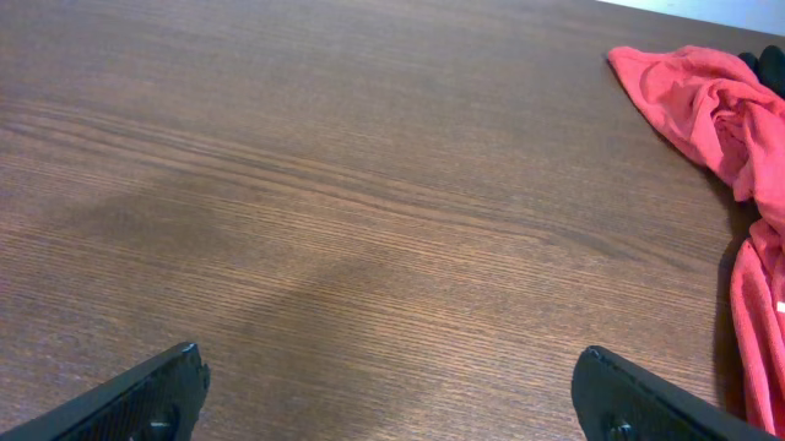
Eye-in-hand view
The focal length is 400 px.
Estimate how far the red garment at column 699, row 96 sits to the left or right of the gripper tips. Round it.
Right by 26 centimeters
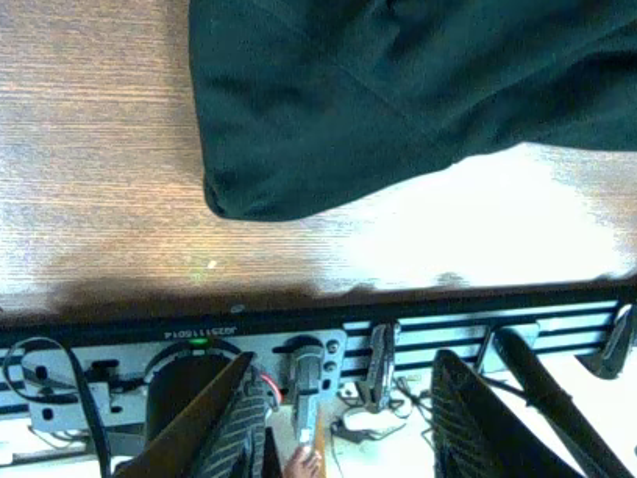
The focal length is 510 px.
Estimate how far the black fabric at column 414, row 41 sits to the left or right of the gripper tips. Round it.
Right by 4 centimeters
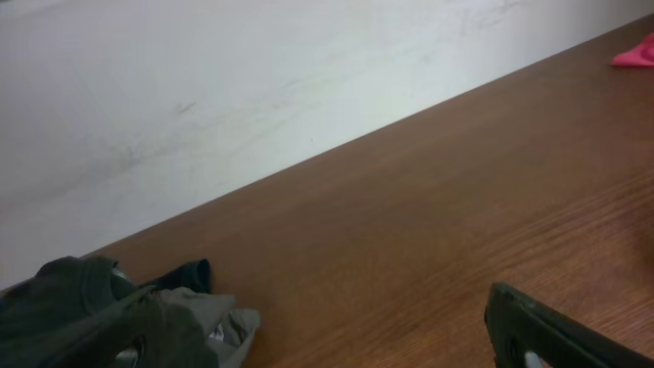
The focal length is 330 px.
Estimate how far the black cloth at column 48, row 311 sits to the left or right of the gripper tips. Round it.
Left by 23 centimeters
